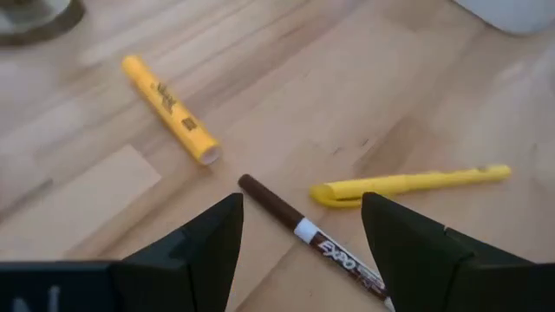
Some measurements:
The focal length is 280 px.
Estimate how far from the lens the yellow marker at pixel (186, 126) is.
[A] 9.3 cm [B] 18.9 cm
[B]
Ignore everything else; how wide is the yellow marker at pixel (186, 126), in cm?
1.6 cm.
